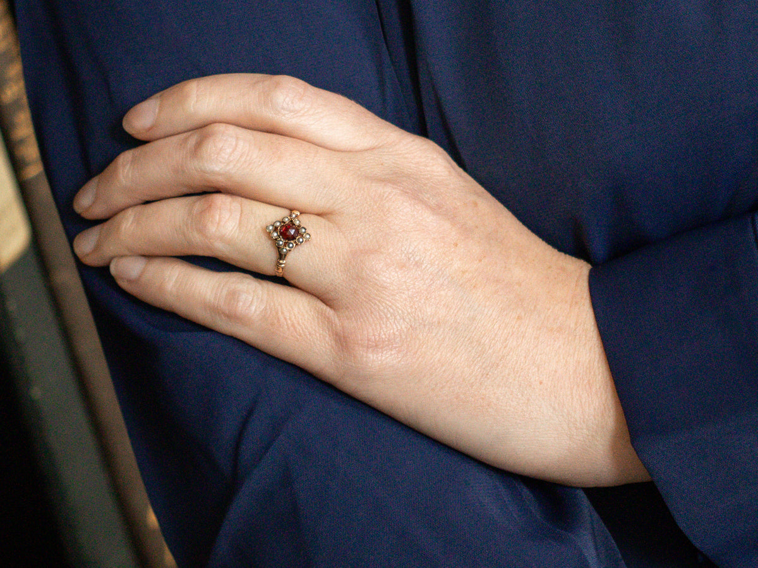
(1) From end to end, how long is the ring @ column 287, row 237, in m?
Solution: roughly 0.019 metres
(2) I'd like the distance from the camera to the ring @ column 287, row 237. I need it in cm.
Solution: roughly 22.2 centimetres
